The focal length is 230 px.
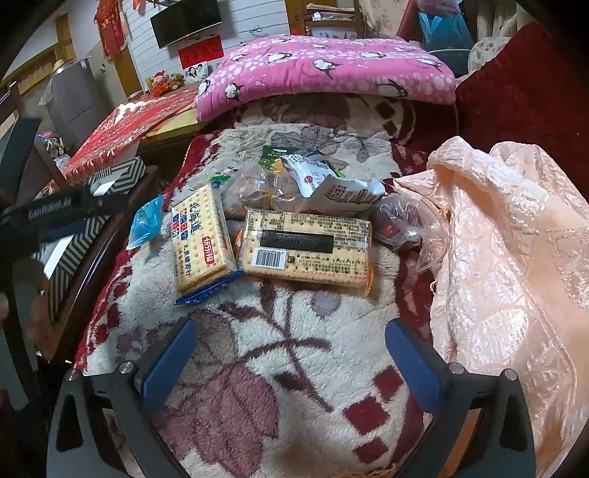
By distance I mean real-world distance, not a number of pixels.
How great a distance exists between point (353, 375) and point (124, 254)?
308 millimetres

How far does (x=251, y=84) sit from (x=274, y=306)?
0.385m

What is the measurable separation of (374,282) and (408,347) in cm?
10.9

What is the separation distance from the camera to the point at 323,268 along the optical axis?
0.569 ft

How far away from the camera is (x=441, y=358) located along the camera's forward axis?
67 millimetres

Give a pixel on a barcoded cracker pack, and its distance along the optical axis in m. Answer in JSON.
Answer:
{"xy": [307, 248], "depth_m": 0.178}

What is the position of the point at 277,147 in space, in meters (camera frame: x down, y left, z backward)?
(-0.159, 0.022, -0.312)

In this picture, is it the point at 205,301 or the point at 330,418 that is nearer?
the point at 330,418

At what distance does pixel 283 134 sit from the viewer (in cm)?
33.0

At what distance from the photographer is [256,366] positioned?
0.150 meters

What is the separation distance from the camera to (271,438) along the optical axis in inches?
4.68

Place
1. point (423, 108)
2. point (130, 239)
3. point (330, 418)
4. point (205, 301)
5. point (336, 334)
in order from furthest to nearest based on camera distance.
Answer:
point (423, 108) → point (130, 239) → point (205, 301) → point (336, 334) → point (330, 418)

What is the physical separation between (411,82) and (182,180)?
0.397m

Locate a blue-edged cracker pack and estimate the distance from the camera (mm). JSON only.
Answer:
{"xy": [201, 239], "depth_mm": 187}

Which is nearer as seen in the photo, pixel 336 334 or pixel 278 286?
pixel 336 334

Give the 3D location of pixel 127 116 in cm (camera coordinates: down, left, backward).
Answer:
(-94.3, 112.5, -101.8)

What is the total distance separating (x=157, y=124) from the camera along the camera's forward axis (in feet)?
1.761

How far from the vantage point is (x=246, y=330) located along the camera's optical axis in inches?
6.60

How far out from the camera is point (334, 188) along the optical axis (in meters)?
0.166

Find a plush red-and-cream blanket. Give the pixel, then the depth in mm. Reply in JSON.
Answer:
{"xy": [295, 349], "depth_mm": 156}
